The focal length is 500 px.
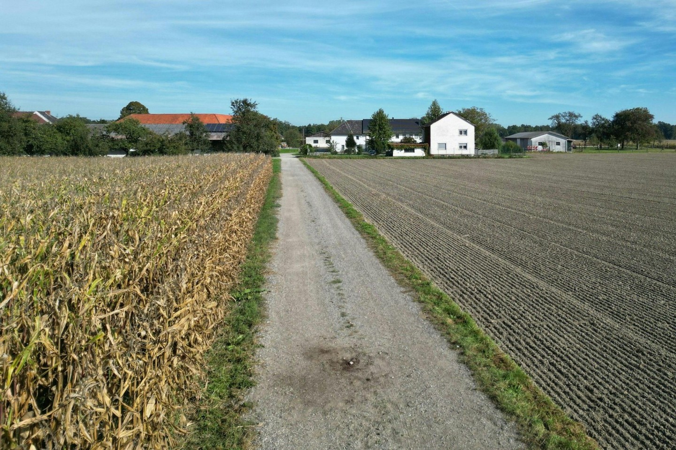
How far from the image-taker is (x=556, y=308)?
24.5ft

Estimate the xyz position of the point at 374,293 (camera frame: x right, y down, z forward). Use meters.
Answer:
(0.61, 1.15, 8.43)

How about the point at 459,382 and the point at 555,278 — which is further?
the point at 555,278

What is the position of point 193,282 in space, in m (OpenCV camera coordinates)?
(-1.52, 0.60, 5.28)

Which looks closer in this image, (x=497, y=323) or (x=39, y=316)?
(x=39, y=316)

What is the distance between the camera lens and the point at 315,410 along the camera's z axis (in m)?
4.85

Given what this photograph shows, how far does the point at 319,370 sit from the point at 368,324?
59.4 inches

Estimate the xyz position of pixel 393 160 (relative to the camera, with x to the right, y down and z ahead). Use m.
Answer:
(7.10, -8.24, 64.19)

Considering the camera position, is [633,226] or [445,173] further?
[445,173]

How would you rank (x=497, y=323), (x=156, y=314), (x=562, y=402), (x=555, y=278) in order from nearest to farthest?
(x=156, y=314), (x=562, y=402), (x=497, y=323), (x=555, y=278)

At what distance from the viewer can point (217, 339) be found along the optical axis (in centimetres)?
642

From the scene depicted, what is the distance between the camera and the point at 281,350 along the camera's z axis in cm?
620

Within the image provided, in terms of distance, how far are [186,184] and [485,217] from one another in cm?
1050

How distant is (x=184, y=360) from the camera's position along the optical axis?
15.2 ft

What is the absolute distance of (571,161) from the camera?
5997 centimetres

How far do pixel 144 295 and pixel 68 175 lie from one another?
9030 millimetres

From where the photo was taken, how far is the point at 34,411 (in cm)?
269

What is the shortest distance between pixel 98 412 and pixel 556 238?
1194 centimetres

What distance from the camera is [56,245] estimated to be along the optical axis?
3975 mm

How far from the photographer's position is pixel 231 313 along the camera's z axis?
7.35 meters

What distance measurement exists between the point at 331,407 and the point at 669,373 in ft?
12.1

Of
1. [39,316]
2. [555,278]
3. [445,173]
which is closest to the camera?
[39,316]

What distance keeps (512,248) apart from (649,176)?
95.6 ft
